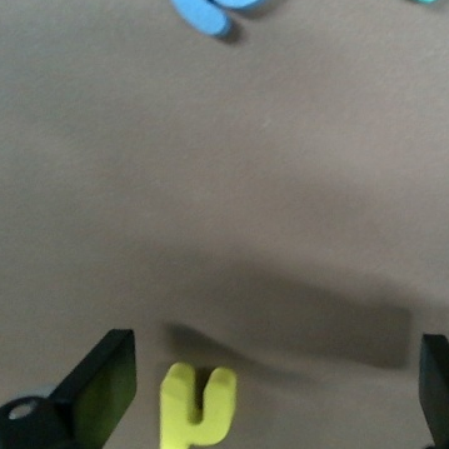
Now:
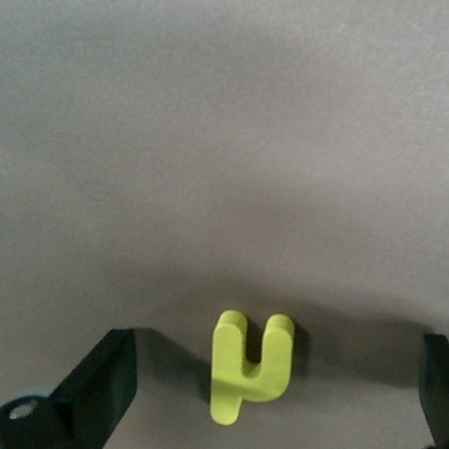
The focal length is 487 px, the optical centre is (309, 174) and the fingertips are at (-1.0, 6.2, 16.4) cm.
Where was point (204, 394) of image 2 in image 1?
[158, 435]
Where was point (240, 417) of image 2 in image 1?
out of view
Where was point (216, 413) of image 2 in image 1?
out of view
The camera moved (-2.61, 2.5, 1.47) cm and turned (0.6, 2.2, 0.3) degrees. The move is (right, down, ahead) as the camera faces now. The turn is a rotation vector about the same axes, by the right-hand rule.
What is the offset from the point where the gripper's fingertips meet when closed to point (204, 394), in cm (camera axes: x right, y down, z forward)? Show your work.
In image 1: (158, 435)
Lens distortion: small
Corrected for the turn = (158, 435) rotated by (-0.6, -2.2, -0.3) degrees = (138, 446)
Disparity in x = 138 - 204 = -66 px
Pixels from centre = 138 - 309 = -171 px
Depth = (focal length * move right - pixels from centre * move ahead) / disparity = (487 * (-2.61) - (-171) * 1.47) / (-66) = (-1271.07 - (-251.37)) / (-66) = -1019.7 / (-66) = 15.5 cm
Right of the camera = (x - centre x) * depth / focal length = (204 - 309) * 15.5 / 487 = -3.3 cm
Down from the camera = (y - centre y) * depth / focal length = (394 - 174) * 15.5 / 487 = 7.0 cm
From the fingertips = (right, down, depth) - fingertips = (-3.3, 7.0, 15.5) - (-1.0, 6.2, 16.4) = (-2.3, 0.8, -0.9) cm
Would the fingertips close on that exact spot? maybe
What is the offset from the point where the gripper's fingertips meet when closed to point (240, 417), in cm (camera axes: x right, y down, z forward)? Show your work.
In image 1: out of view, so can't triangulate
Depth by eye ≈ 15.2 cm
Right of the camera = (x - centre x) * depth / focal length = (240 - 309) * 15.2 / 487 = -2.2 cm
Down from the camera = (y - centre y) * depth / focal length = (417 - 174) * 15.2 / 487 = 7.6 cm
From the fingertips = (right, down, depth) - fingertips = (-2.2, 7.6, 15.2) - (-1.0, 6.2, 16.4) = (-1.2, 1.4, -1.2) cm
Would the fingertips close on that exact spot? maybe
